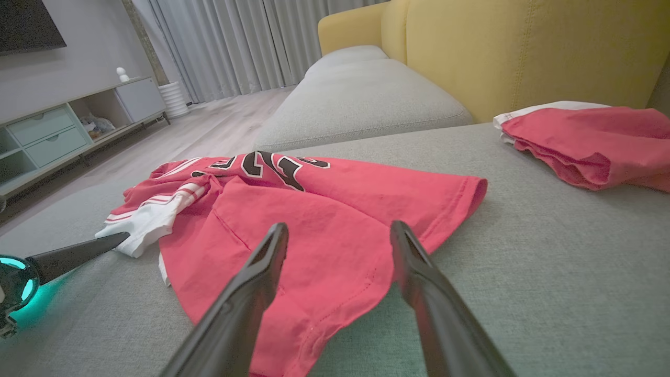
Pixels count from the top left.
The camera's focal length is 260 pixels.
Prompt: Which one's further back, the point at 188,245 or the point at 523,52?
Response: point at 523,52

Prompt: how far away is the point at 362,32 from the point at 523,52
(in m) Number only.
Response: 2.427

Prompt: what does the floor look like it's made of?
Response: it looks like wood or wood-style planks.

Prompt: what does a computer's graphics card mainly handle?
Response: rendering images and video

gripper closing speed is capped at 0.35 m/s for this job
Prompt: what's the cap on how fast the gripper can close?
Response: 0.35 m/s

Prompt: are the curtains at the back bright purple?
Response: no, they're grey

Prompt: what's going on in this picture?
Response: a robot gripper is reaching over a rumpled red and white garment on a grey sofa, with another folded red one off to the right and a tv cabinet and curtains in the background.

